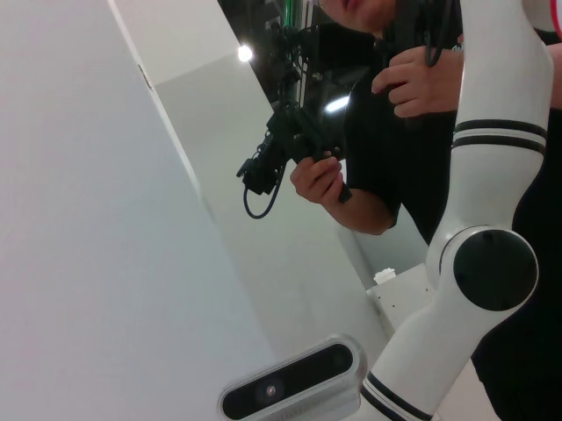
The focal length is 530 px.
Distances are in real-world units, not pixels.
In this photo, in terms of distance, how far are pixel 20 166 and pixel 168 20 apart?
1.62 meters

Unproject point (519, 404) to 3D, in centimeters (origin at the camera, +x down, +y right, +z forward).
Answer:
(33.5, 42.5, 94.2)

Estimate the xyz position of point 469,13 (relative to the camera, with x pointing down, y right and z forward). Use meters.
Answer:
(-0.158, 0.153, 0.427)

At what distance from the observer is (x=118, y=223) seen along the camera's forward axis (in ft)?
2.49

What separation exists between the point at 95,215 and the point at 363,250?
3471mm

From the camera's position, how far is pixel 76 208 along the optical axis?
2.490 feet

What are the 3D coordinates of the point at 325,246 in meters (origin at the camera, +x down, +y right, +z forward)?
(0.121, 0.183, 1.957)

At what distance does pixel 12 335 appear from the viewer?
707 millimetres

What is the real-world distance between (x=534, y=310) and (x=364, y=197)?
1.112 feet

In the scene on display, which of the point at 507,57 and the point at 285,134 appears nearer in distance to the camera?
the point at 507,57

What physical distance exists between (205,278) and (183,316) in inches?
2.29

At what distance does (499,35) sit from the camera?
0.40 meters

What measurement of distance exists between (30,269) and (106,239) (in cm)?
10.6

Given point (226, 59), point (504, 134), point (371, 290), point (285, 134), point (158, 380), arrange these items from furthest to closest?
1. point (226, 59)
2. point (371, 290)
3. point (285, 134)
4. point (158, 380)
5. point (504, 134)

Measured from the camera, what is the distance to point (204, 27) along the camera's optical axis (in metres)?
2.23

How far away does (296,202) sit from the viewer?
6.604 feet

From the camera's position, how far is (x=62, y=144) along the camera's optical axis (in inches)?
30.94

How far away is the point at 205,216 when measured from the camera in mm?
773

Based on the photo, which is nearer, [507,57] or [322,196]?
[507,57]

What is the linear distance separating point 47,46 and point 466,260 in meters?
0.73

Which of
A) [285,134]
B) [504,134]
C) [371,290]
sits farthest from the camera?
[371,290]

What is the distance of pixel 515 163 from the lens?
0.37 metres

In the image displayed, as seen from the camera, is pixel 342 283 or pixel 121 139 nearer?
pixel 121 139
